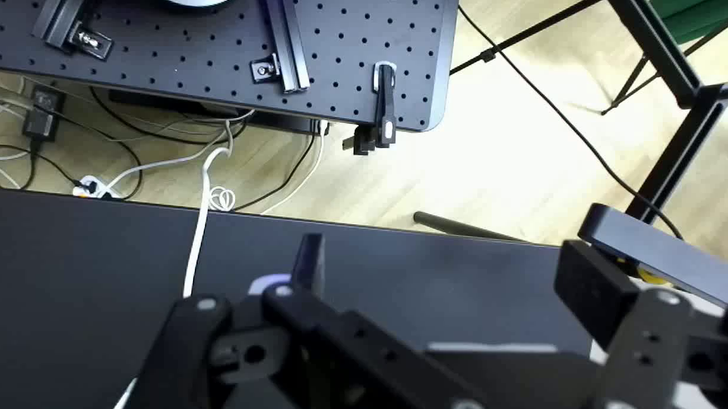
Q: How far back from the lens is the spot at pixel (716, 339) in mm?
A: 111 mm or so.
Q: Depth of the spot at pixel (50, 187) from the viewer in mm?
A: Looks like 1196 mm.
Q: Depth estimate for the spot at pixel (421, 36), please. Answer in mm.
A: 604 mm.
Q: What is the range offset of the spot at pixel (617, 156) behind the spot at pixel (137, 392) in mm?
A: The gap is 1514 mm.
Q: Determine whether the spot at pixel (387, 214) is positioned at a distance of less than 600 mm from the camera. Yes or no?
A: No.
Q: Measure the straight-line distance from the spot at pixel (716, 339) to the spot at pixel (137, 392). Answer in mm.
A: Best guess: 134 mm.
